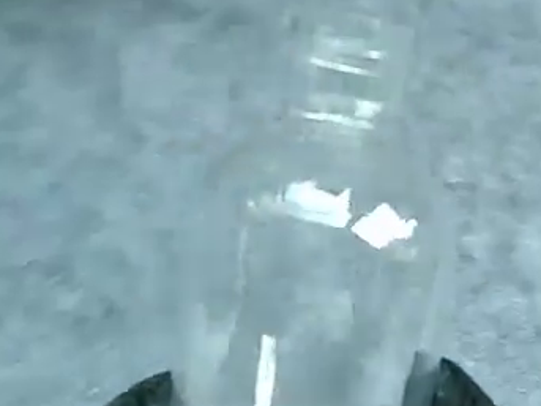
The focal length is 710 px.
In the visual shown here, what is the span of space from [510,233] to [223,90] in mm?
96

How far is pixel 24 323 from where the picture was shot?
217mm

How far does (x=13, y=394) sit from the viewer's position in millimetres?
220

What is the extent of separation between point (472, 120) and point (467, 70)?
1.5 cm

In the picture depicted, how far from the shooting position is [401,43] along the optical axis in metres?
0.206

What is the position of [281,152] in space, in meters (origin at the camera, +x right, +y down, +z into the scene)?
(0.003, -0.014, 0.203)

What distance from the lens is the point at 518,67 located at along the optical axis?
0.207 meters

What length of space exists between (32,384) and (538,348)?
158 millimetres

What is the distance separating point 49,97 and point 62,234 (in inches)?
1.54

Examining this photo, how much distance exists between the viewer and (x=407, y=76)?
0.207 m

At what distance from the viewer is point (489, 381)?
8.65 inches

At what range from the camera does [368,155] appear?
0.202 metres

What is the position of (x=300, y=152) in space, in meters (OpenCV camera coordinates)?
(0.008, -0.014, 0.201)

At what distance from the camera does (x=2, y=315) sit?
0.217 meters

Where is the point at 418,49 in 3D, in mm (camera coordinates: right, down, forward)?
(43, -44, 206)

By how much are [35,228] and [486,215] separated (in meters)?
0.134

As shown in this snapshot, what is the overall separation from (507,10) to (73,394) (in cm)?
17.2

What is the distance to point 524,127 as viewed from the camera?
8.24 inches
